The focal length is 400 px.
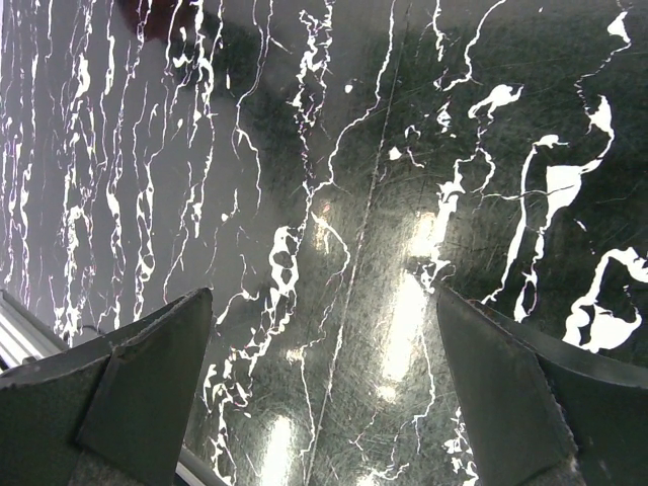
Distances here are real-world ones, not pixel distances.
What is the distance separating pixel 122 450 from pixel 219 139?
0.237 m

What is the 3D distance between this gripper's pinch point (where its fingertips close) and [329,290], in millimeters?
86

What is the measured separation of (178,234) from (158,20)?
0.579 feet

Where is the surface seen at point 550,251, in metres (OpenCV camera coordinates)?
(0.095, 0.002, 0.168)

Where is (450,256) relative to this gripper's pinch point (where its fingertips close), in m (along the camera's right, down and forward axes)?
(0.061, -0.015, 0.044)

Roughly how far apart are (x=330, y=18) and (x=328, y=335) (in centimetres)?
18.5

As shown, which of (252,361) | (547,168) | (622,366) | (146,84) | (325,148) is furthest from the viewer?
(146,84)

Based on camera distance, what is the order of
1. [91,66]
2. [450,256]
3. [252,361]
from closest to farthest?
[450,256]
[252,361]
[91,66]

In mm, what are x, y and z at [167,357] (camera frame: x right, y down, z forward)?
(-44, 30, 109)

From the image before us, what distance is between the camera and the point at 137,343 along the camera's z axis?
0.094m

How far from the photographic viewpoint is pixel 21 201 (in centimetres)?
50.2

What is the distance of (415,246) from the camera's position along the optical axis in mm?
203

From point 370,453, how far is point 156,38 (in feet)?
1.141

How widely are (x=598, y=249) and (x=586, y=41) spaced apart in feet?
0.276

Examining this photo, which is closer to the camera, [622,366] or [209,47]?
[622,366]

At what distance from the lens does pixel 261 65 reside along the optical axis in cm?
25.9

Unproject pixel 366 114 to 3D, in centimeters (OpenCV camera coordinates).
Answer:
(2.1, -7.2, 21.6)

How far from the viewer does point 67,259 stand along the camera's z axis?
43.5cm

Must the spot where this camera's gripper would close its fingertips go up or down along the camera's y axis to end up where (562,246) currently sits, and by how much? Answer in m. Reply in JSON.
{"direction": "up", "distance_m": 0.020}

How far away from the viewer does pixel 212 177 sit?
0.291 metres

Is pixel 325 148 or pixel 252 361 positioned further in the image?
pixel 252 361

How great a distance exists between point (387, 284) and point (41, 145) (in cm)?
46.8

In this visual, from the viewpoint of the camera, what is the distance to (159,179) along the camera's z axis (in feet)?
1.079

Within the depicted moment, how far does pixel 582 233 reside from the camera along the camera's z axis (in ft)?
0.529

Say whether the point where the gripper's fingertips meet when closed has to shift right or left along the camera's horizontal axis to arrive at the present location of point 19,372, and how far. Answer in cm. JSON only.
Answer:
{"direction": "left", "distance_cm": 5.9}

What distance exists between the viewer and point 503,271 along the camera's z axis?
0.589 feet
